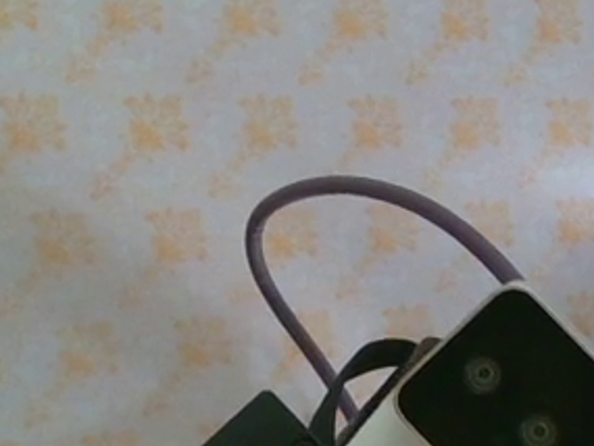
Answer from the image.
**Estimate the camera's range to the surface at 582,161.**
30 in.

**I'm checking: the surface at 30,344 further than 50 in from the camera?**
No.

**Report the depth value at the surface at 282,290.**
29 in.

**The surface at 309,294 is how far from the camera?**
29 in.

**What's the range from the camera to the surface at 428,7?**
29 in.

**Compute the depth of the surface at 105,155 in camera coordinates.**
27 in.

